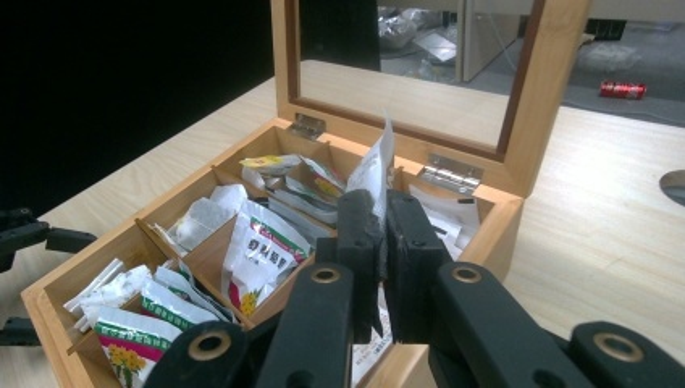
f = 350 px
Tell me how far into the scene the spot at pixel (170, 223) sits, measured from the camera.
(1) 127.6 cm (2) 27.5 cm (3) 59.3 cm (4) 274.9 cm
2

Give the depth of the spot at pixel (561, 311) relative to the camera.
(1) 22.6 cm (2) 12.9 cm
1

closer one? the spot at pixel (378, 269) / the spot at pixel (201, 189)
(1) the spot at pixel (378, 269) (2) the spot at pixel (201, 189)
1

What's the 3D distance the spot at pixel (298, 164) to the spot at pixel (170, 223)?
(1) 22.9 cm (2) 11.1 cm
2

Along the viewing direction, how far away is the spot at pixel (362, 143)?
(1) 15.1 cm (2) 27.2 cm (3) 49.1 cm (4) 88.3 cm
2

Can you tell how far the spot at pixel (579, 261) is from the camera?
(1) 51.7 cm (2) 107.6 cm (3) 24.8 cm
3

